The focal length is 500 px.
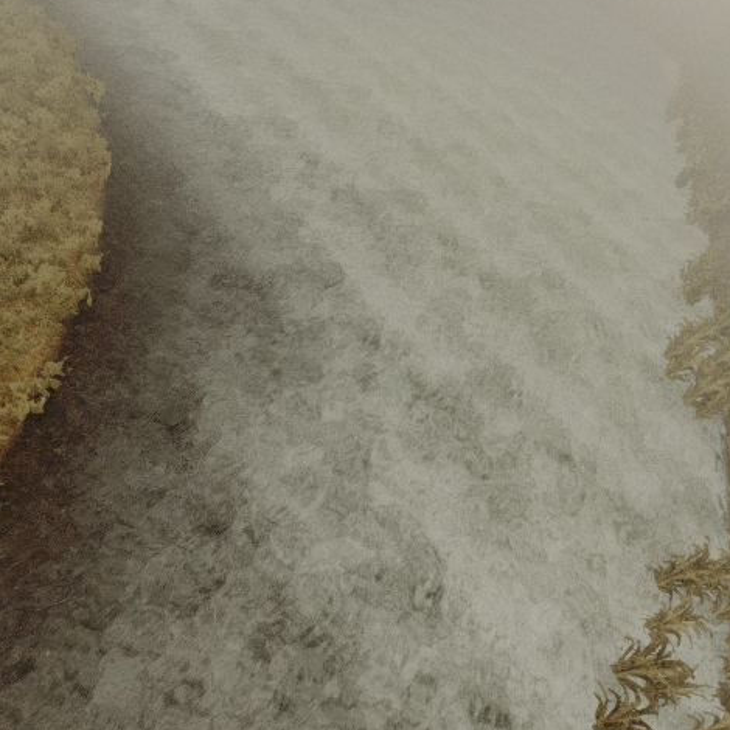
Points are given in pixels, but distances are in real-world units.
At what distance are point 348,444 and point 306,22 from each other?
2228 cm

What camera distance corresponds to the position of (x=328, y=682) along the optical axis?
24.6 ft

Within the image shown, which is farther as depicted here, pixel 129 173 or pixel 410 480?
pixel 129 173

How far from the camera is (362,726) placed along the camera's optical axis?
7.31 meters

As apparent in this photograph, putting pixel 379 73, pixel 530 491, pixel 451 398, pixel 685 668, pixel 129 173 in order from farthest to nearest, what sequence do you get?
pixel 379 73, pixel 129 173, pixel 451 398, pixel 530 491, pixel 685 668

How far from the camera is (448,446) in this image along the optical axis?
10.4 meters

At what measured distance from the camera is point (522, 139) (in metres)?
21.3

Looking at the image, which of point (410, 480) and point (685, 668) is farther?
point (410, 480)

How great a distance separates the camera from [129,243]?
11361 millimetres

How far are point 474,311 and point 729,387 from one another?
672 centimetres

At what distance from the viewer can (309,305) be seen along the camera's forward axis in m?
11.7

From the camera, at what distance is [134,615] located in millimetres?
7423

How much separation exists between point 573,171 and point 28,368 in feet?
68.1

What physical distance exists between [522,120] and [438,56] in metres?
6.35

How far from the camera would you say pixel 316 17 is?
2353 cm

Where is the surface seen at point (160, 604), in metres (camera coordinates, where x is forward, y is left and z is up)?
(7.57, 2.80, -3.31)

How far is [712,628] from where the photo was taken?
9.32m

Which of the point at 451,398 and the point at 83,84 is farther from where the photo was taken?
the point at 83,84

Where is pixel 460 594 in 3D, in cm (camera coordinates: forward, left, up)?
(866, -167, -384)

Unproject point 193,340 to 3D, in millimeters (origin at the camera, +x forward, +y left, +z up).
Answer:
(10270, 3363, 533)

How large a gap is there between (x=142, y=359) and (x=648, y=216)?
2011 cm

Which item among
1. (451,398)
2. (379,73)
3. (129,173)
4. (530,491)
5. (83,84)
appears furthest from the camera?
(379,73)
